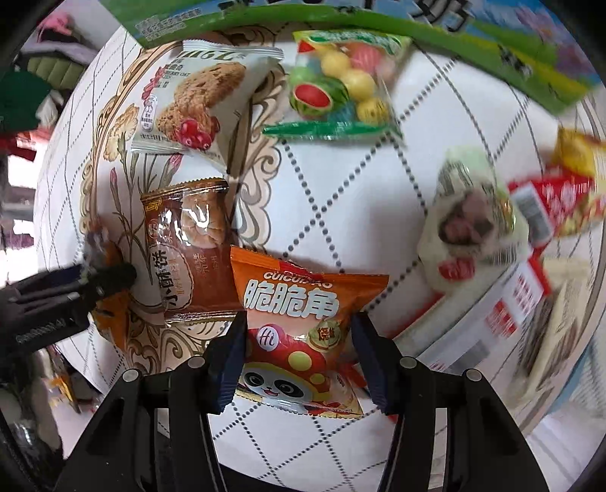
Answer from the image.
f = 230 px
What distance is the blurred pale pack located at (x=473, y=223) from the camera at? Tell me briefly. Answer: The estimated depth of the blurred pale pack located at (x=473, y=223) from the camera is 10.6cm.
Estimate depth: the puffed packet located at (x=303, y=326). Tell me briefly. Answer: From the viewpoint of this photo, the puffed packet located at (x=303, y=326) is 9.7cm away.
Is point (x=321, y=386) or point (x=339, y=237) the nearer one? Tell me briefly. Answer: From the camera's viewpoint, the closer of point (x=321, y=386) and point (x=339, y=237) is point (x=321, y=386).
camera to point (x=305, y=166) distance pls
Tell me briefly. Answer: In this image, the depth of point (x=305, y=166) is roughly 12.3cm.
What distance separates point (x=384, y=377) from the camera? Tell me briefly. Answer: The distance between the lens and point (x=384, y=377) is 6.5cm.
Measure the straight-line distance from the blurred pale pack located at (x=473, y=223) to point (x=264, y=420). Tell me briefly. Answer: The blurred pale pack located at (x=473, y=223) and point (x=264, y=420) sit about 19.8cm from each other.
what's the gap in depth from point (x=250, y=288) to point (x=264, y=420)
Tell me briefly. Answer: The range offset of point (x=264, y=420) beyond point (x=250, y=288) is 4.7cm.
